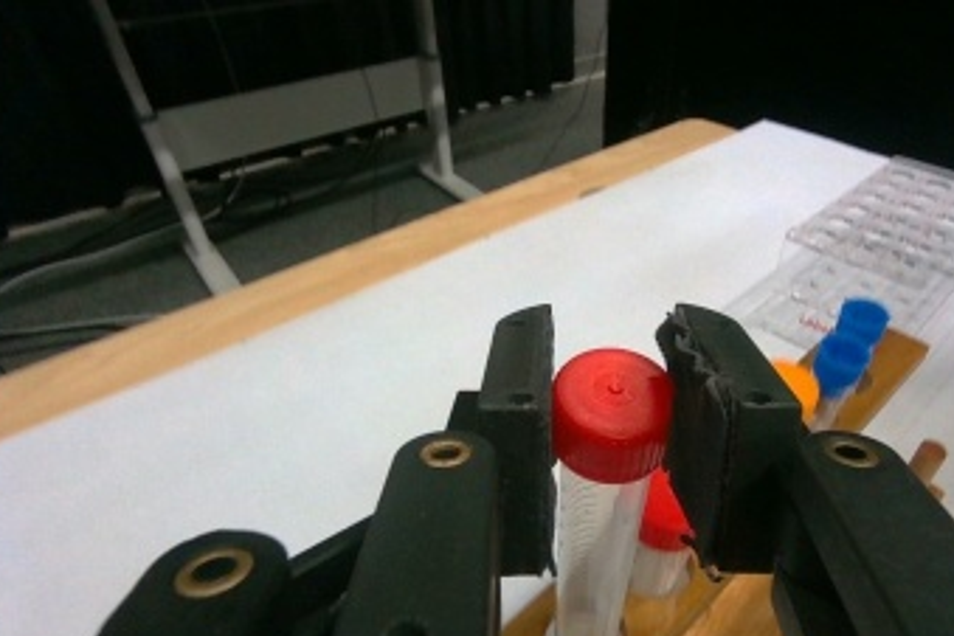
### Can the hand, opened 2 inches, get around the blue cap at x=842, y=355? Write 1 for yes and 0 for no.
1

